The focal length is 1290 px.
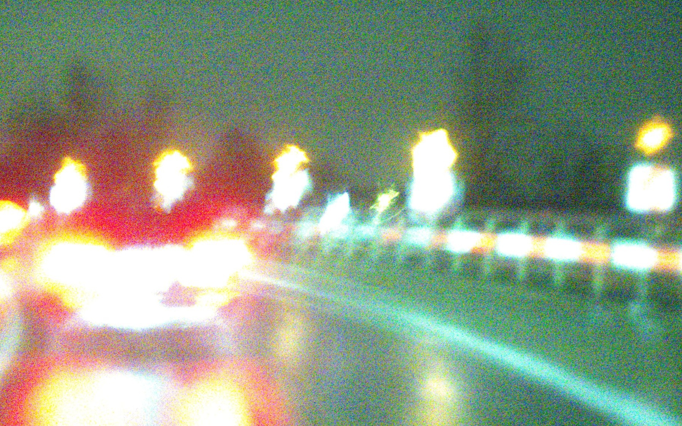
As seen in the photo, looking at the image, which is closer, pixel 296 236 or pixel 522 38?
pixel 522 38

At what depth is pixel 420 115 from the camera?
24.6 meters

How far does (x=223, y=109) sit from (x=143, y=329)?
69.6 ft

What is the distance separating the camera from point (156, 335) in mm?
10819

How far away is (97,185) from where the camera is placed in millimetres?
45920

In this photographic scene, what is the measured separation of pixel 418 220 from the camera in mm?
24634

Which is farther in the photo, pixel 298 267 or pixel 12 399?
pixel 298 267

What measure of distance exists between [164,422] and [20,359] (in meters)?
2.88

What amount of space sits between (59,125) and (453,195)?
2439 centimetres

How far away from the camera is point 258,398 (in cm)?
1065

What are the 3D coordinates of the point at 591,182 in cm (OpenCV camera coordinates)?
(334, -41, 1721)

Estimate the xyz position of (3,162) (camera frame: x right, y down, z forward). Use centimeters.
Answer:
(-1364, -202, 5198)

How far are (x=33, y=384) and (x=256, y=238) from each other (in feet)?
73.2

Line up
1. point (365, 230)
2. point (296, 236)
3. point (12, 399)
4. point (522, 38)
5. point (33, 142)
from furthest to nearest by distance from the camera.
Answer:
point (33, 142)
point (296, 236)
point (365, 230)
point (522, 38)
point (12, 399)

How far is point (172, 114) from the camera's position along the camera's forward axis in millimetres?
39025

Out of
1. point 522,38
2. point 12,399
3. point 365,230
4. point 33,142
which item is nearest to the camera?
point 12,399

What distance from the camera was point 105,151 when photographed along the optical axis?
151 ft

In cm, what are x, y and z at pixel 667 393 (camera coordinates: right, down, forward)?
(277, 152, 1093)

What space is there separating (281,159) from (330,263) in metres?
2.83

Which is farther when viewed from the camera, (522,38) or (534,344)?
(522,38)

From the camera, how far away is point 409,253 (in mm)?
25009

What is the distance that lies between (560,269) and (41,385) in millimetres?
9932

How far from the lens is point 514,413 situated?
1016cm
